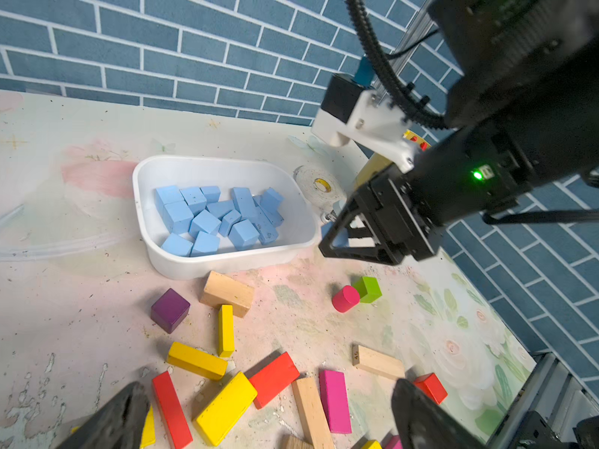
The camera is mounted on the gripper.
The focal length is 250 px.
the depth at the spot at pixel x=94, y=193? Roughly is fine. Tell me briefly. Roughly 12 inches.
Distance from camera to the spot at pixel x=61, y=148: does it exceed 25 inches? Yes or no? no
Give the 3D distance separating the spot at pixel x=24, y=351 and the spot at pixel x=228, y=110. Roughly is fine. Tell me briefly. About 22 inches, straight-line.
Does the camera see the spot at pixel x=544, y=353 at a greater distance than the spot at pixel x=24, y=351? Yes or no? yes
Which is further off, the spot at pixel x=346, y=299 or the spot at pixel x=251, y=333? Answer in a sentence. I think the spot at pixel x=346, y=299.
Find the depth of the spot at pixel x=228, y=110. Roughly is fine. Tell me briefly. Somewhere near 24 inches.
